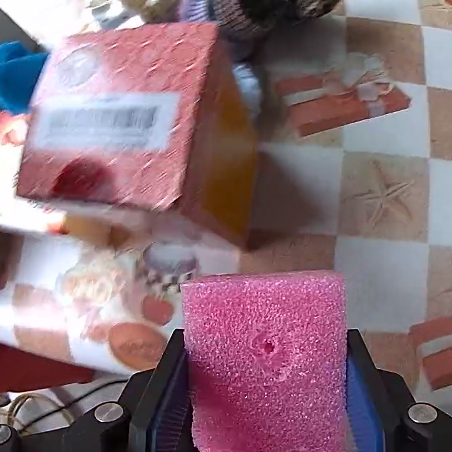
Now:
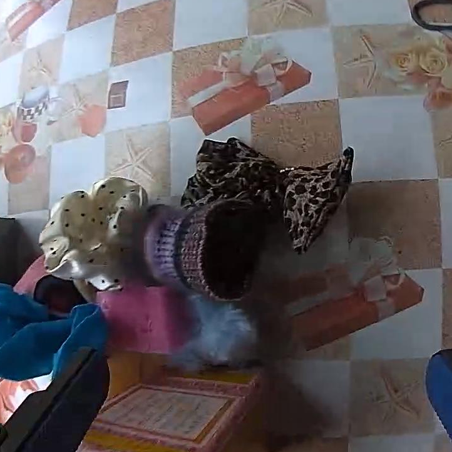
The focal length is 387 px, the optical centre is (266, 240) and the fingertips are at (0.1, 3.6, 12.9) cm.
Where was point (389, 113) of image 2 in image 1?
out of view
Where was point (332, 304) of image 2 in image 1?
[327, 99]
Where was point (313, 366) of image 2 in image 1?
[306, 152]
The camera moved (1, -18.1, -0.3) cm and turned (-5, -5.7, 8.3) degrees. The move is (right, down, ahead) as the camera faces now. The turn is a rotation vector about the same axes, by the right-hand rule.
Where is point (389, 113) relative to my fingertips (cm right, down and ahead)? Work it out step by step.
In image 1: out of view, so can't triangulate
Depth ~ 25.3 cm
Right of the camera ~ 8.7 cm
Down from the camera ~ -9.0 cm
Offset = (right, down, depth) - fingertips = (8.7, -9.0, 25.3) - (0.1, 3.6, 12.9) = (8.6, -12.6, 12.4) cm
Between the fingers? no
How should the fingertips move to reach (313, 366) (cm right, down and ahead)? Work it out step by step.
In image 1: (306, 152)
Lens distortion: small
Without the rotation = (306, 152) rotated by (5, 5.7, -8.3) degrees = (331, 106)
Parallax in y = 106 - 366 = -260 px
Pixels from centre = 106 - 240 = -134 px
Depth = (focal length * move down - pixels from centre * move ahead) / parallax = (387 * (-18.1) - (-134) * (-0.3)) / (-260) = (-7004.7 - 40.2) / (-260) = -7044.9 / (-260) = 27.1 cm
Right of the camera ~ 3.4 cm
Down from the camera ~ 9.2 cm
Offset = (right, down, depth) - fingertips = (3.4, 9.2, 27.1) - (0.1, 3.6, 12.9) = (3.3, 5.6, 14.2) cm
Between the fingers? no
